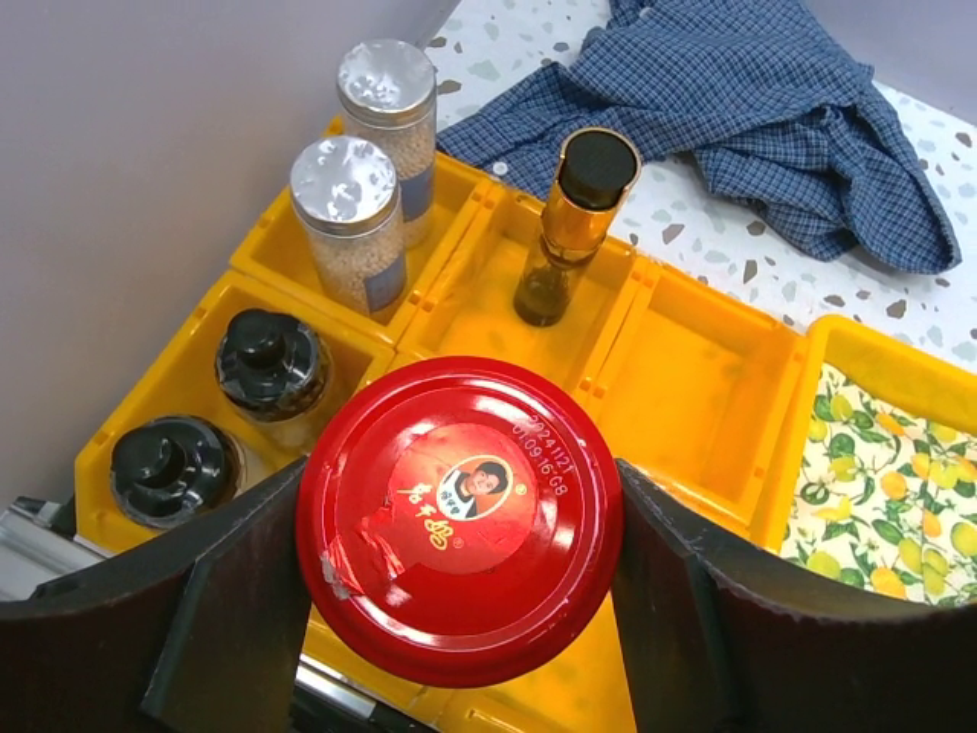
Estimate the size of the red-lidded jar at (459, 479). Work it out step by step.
Actual span ≈ 6.3 cm
Endpoints: (459, 358), (459, 686)
Span in the image = 686 − 358 = 328 px
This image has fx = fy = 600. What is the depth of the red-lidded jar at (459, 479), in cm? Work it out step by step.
Depth = focal length × actual span ÷ span in the image = 600 × 6.3 ÷ 328 = 11.5 cm
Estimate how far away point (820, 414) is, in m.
0.45
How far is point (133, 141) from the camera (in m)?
0.33
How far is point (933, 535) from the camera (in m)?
0.42
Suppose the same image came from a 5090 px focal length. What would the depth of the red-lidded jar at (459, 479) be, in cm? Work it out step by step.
Depth = focal length × actual span ÷ span in the image = 5090 × 6.3 ÷ 328 = 97.8 cm
